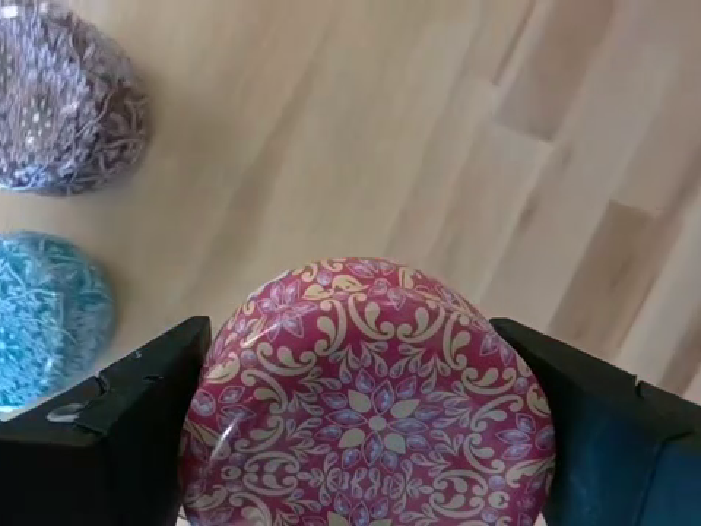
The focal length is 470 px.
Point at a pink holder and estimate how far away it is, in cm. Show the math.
Location: (370, 396)
Edge pixels: (196, 391), (544, 391)
Size in the image = 544 - 196 = 348 px
True size: about 5.4 cm
Depth = focal length * true size / size in the image = 470 * 5.4 / 348 = 7.3 cm
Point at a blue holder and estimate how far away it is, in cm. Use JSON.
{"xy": [9, 317], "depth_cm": 15.5}
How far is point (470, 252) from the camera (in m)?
0.305
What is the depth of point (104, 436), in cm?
6.1
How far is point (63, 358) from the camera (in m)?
0.161
